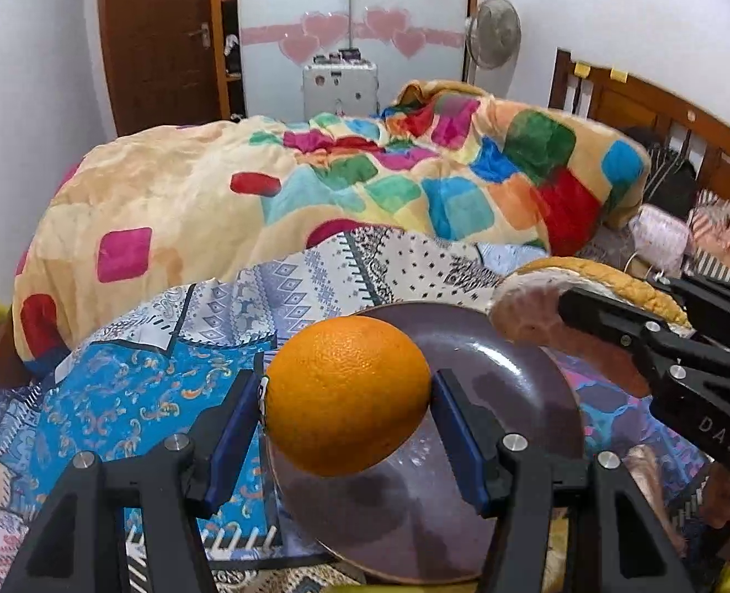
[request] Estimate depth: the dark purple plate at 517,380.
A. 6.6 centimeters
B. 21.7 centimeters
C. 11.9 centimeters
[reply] B.
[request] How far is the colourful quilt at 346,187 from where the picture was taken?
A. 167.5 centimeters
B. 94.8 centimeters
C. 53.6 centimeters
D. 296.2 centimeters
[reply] C.
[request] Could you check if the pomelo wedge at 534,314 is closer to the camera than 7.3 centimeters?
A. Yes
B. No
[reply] B.
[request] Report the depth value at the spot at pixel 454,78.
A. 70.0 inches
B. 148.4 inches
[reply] A.
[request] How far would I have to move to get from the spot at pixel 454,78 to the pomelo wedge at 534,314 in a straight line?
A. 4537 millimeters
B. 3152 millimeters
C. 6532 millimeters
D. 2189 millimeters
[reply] D.
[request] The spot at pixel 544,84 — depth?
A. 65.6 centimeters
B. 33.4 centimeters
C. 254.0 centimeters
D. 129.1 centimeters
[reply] D.
